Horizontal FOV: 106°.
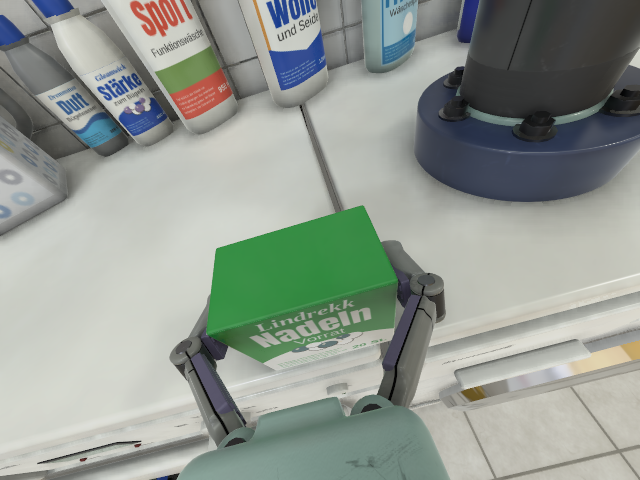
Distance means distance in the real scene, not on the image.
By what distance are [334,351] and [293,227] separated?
0.08 m

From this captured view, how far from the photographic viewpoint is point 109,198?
1.134 ft

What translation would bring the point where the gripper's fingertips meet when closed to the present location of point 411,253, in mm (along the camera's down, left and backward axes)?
(-12, -79, -60)

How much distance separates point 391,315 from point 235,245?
8.5cm

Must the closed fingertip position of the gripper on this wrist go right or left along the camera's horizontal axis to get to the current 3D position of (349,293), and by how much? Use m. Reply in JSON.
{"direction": "right", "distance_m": 0.019}

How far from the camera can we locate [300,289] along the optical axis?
97 millimetres

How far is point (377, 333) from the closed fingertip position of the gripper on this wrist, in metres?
0.05

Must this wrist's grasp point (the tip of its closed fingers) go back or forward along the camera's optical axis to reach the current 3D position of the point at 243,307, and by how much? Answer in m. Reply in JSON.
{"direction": "back", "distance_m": 0.029}

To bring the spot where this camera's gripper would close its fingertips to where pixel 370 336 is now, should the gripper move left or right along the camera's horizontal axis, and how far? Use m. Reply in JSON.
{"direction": "right", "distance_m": 0.036}

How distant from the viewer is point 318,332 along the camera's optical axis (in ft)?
0.38

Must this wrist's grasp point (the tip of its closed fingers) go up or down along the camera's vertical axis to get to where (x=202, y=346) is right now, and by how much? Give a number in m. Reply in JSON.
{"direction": "down", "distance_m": 0.021}

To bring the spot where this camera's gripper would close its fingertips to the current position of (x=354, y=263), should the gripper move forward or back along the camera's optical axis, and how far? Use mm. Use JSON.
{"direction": "back", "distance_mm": 28}

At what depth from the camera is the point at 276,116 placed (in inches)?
15.42

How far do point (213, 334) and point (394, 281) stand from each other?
74mm

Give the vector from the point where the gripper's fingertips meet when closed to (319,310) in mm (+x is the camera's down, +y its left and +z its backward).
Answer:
(6, -7, 30)

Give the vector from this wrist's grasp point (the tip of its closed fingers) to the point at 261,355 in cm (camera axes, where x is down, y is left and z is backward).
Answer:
(3.8, 2.3, 0.2)

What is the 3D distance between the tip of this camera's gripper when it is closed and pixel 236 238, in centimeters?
13.7

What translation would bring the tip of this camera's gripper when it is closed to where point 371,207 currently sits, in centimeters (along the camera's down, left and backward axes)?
(-5.3, -5.6, -9.8)

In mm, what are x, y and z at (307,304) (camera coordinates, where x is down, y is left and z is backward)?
(25, 5, -93)

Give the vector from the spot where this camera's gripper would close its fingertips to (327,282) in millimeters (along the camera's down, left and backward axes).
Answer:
(-5, -10, 31)
